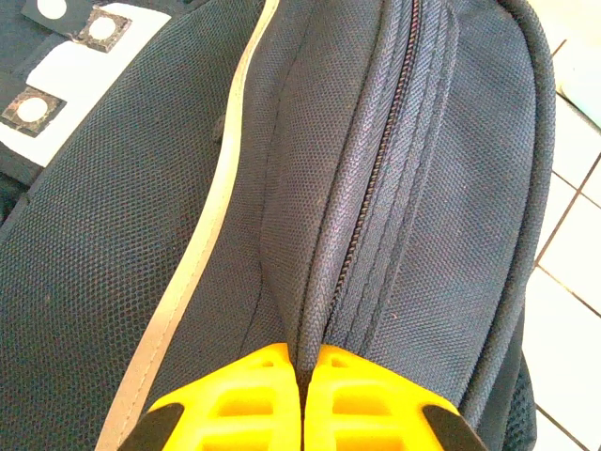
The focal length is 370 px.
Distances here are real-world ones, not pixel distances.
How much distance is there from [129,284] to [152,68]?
93 millimetres

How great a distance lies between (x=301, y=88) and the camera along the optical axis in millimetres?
99

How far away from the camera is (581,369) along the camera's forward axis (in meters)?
0.277

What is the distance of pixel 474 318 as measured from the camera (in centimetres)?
9.8

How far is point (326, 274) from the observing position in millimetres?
82

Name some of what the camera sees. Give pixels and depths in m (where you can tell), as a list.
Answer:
- white patches (70, 70)
- bag (142, 244): 0.136 m

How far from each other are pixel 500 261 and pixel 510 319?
0.015 metres

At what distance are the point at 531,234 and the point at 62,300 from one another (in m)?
0.153

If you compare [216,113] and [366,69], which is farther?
[216,113]

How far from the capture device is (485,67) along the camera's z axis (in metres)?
0.102

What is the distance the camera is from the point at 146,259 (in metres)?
0.134

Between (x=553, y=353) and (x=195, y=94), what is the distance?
0.306m

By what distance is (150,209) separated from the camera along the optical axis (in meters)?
0.141

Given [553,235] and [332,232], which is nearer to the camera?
[332,232]

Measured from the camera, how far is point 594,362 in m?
0.281

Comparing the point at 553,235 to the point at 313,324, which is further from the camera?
the point at 553,235

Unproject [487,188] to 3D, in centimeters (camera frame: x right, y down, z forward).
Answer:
(5.1, -1.1, 10.0)

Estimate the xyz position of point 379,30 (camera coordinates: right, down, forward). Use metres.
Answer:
(0.019, -0.047, 0.088)
